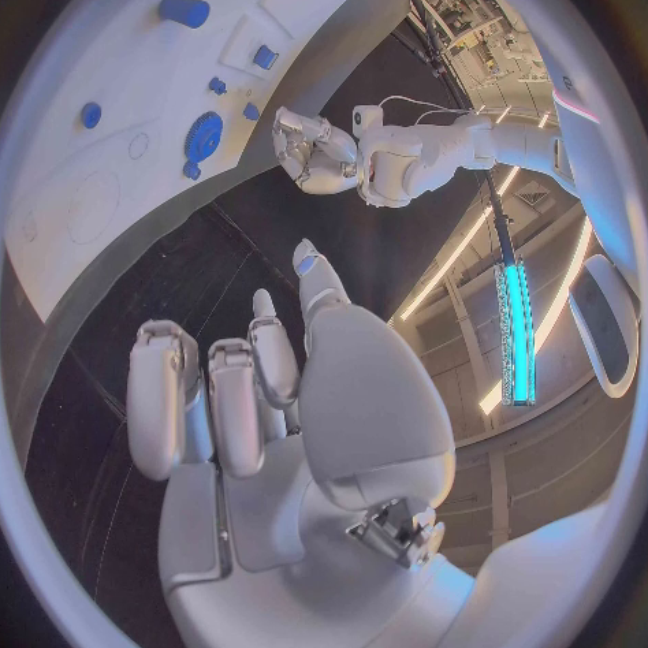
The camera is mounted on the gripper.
Out of point (227, 298) and point (457, 276), which one is the farther away?
=> Point (457, 276).
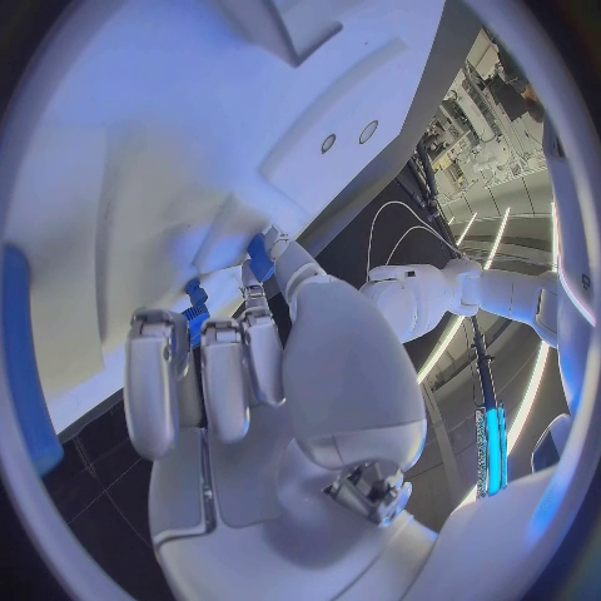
Out of point (343, 125) and point (167, 231), which one is the farther away?
=> Point (343, 125).
